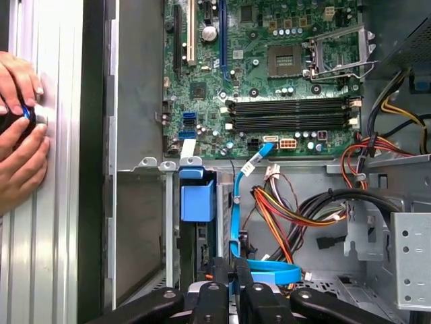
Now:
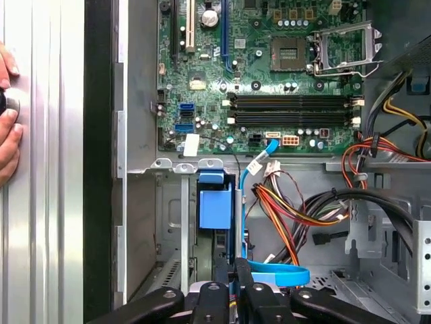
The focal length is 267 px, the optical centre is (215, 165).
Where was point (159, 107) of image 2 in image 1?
[164, 117]
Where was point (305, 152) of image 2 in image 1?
[304, 155]
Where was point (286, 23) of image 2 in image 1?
[281, 33]
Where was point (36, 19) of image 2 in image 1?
[62, 46]
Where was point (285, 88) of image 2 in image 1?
[283, 94]
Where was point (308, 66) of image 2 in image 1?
[304, 71]
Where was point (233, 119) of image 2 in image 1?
[230, 125]
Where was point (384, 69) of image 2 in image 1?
[381, 69]
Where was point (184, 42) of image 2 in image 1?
[185, 57]
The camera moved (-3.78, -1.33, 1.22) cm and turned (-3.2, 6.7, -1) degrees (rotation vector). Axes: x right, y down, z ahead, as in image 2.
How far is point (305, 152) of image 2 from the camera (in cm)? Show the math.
In image 1: (304, 155)
Lens distortion: small
With the camera's turn undone = (304, 155) rotated by (3.2, -6.7, 1) degrees = (271, 142)
Parallax in x = 271 - 305 = -34 px
Pixels from centre = 271 - 215 = 56 px
Depth = (focal length * move right - pixels from centre * move ahead) / parallax = (267 * (-3.78) - 56 * 1.22) / (-34) = (-1009.26 - 68.32) / (-34) = -1077.58 / (-34) = 31.7 cm
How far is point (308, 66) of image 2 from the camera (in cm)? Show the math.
In image 1: (304, 71)
Lens distortion: small
With the camera's turn undone = (304, 71) rotated by (3.2, -6.7, 1) degrees = (274, 58)
Parallax in x = 274 - 308 = -34 px
Pixels from centre = 274 - 215 = 59 px
Depth = (focal length * move right - pixels from centre * move ahead) / parallax = (267 * (-3.78) - 59 * 1.22) / (-34) = (-1009.26 - 71.98) / (-34) = -1081.24 / (-34) = 31.8 cm
